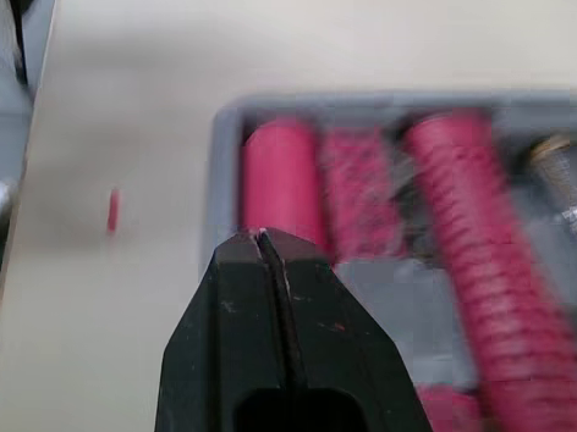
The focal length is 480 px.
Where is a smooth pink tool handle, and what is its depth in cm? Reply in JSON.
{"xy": [533, 385], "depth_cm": 9.6}
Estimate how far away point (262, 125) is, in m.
0.15
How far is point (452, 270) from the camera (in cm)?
11.6
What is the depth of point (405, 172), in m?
0.13
